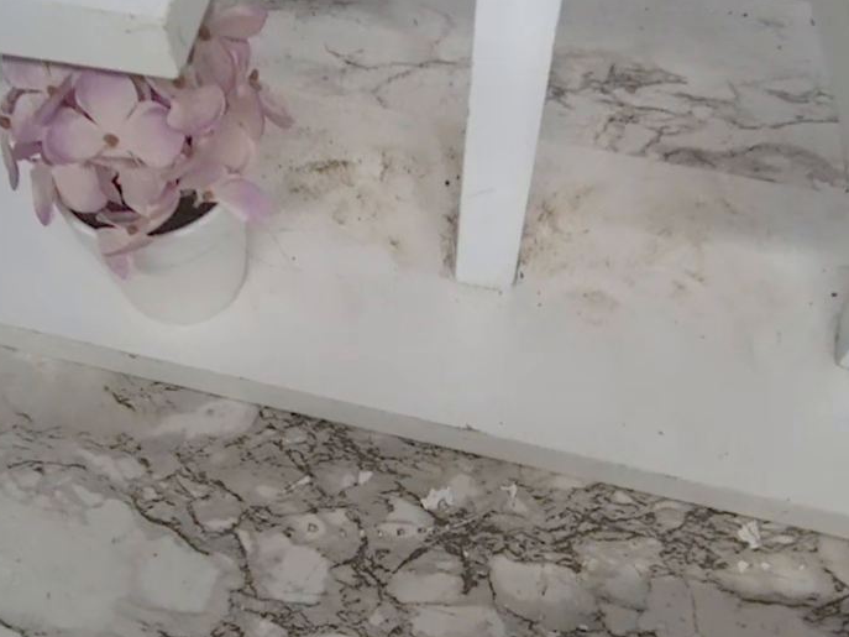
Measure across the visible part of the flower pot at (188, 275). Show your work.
Physical size ≈ 4.9 cm
Opposite edges: (133, 305), (246, 240)
Size in pixels = √((246 − 133)² + (305 − 240)²) = 130 px
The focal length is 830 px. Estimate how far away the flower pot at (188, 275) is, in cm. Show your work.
Depth = focal length × physical size ÷ size in pixels = 830 × 4.9 ÷ 130 = 31.3 cm
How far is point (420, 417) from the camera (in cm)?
32.1
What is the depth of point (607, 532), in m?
0.319
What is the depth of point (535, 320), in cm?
34.1
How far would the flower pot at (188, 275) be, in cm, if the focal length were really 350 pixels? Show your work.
Depth = focal length × physical size ÷ size in pixels = 350 × 4.9 ÷ 130 = 13.2 cm
